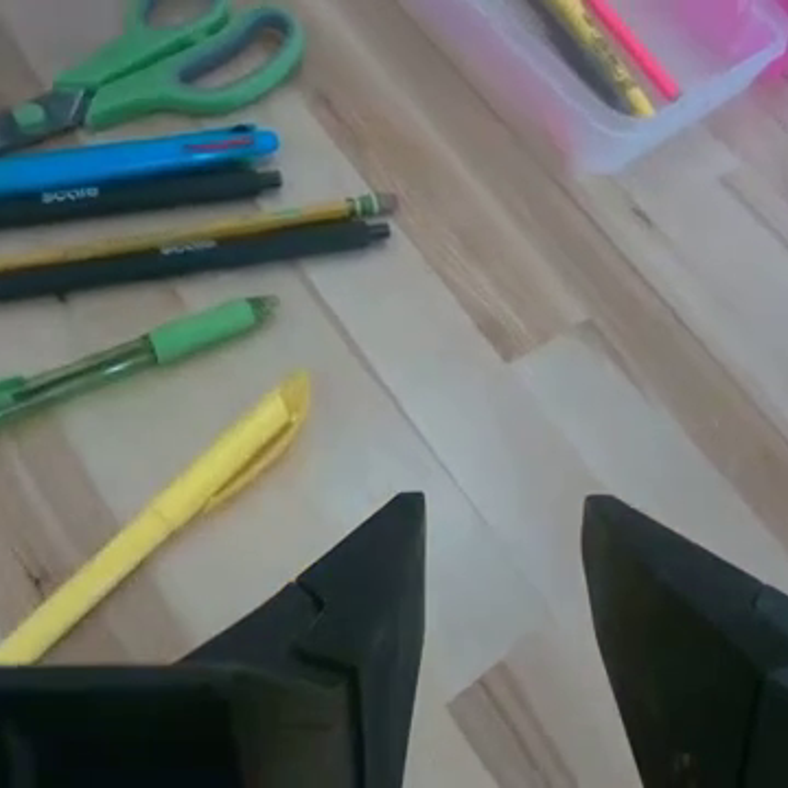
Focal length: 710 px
Prompt: In top-left-origin pixel coordinates, is the y of the blue pen at pixel (66, 169) minus the y of the green pen at pixel (44, 392) positive or negative?
Response: Negative.

Prompt: Were the photo printed and hung upside down on a wall, which of the blue pen at pixel (66, 169) or the green pen at pixel (44, 392) would be seen nearer the floor?
Response: The blue pen.

